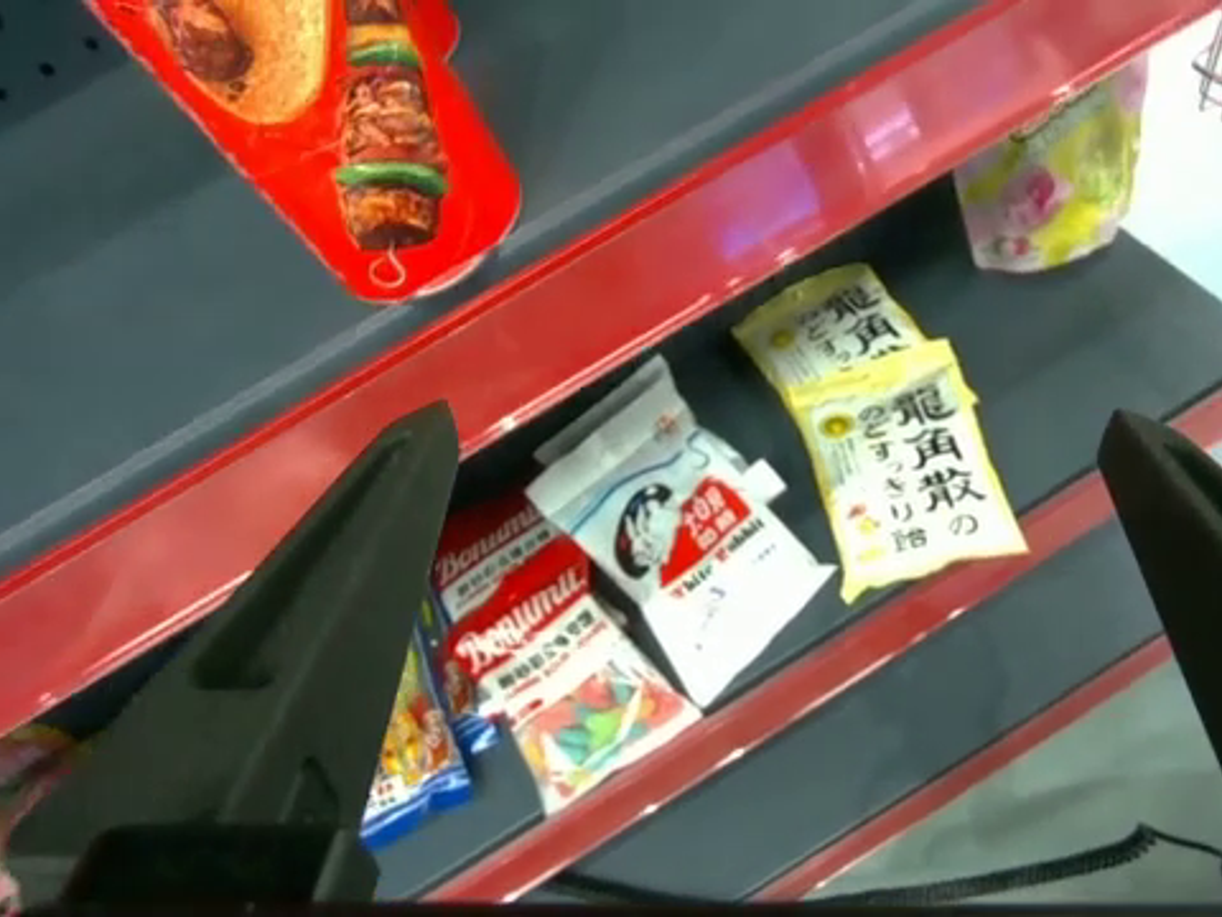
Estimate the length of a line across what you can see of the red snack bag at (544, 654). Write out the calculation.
Real size ≈ 16.0 cm
Edges: (499, 592), (625, 765)
Size in the image = √((625 − 499)² + (765 − 592)²) = 214 px
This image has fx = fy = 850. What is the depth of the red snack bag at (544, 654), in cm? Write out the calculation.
Distance = focal length × real size ÷ size in the image = 850 × 16.0 ÷ 214 = 63.6 cm
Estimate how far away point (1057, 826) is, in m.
0.967
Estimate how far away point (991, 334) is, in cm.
70.0
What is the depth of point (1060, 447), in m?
0.636
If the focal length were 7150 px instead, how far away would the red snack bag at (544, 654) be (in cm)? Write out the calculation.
Distance = focal length × real size ÷ size in the image = 7150 × 16.0 ÷ 214 = 534.6 cm
